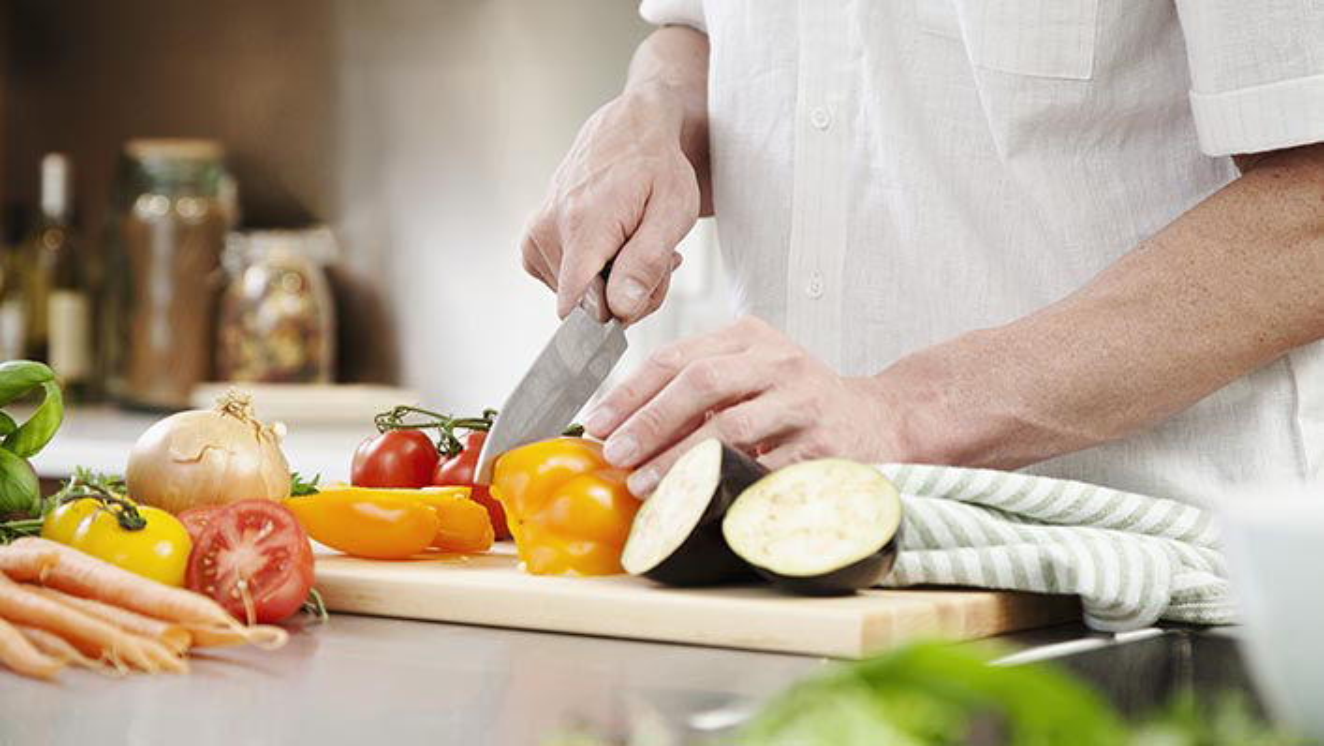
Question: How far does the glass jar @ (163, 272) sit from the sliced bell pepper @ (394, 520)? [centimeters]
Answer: 172.2 cm

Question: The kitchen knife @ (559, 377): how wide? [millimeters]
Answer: 40 mm

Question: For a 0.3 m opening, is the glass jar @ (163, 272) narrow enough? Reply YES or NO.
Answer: YES

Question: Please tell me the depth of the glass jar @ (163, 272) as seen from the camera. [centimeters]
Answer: 328.8 cm

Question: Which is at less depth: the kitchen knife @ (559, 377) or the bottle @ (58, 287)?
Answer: The kitchen knife

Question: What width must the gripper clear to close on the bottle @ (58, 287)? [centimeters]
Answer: 7.2 cm

